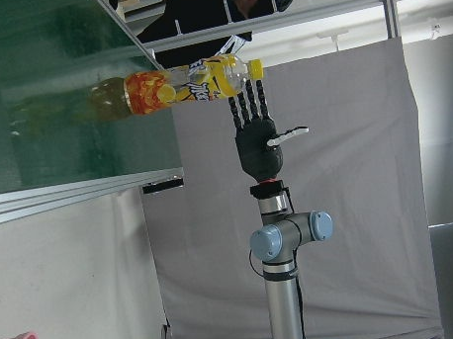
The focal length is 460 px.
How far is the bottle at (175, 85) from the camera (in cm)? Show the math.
True span ≈ 5.5 cm
Endpoints: (172, 68), (179, 102)
Span in the image = √((179 − 172)² + (102 − 68)²) = 35 px
Distance = focal length × true span / span in the image = 460 × 5.5 / 35 = 72.3 cm
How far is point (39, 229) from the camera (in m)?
0.781
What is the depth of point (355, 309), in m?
1.544
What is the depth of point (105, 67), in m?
0.620
